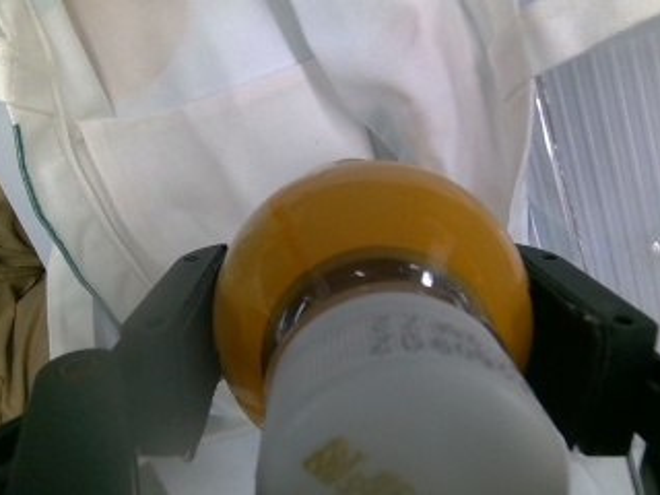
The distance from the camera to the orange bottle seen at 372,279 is 0.073 meters.
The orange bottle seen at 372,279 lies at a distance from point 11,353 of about 0.432 meters.
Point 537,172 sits 0.252 meters from the camera.
